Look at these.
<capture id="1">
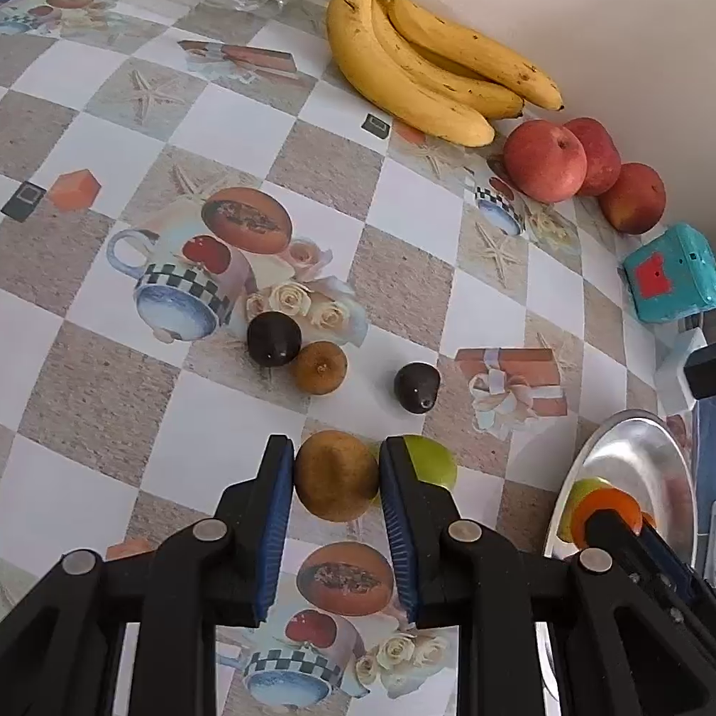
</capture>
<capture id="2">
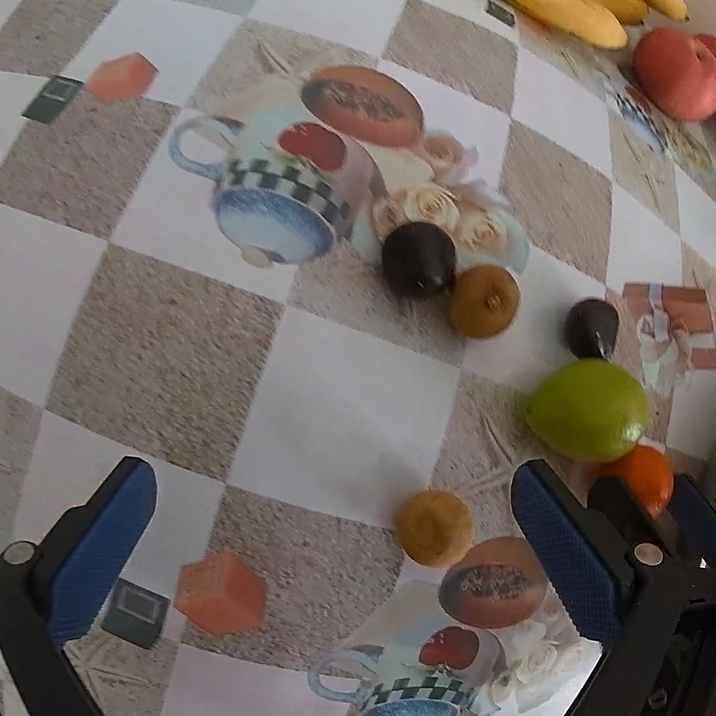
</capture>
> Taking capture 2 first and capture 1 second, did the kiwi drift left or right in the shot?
left
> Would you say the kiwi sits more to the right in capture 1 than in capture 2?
no
